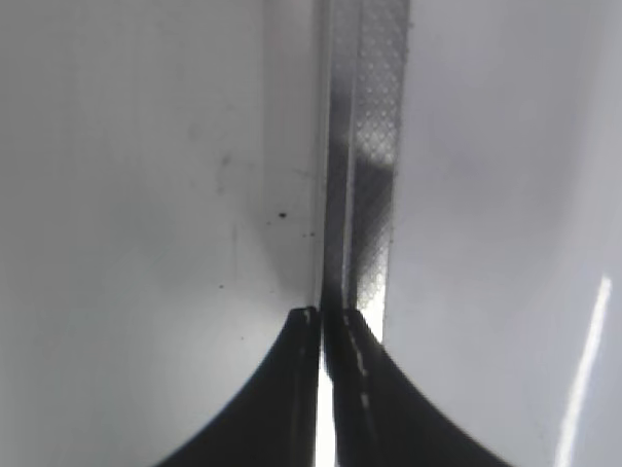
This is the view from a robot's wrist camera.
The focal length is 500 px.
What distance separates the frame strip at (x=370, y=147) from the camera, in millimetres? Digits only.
111

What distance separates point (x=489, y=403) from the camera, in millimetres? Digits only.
140

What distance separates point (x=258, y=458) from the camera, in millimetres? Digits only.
65

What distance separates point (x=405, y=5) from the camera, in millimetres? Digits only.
101

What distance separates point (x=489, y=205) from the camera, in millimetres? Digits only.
120

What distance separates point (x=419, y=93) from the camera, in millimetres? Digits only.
109

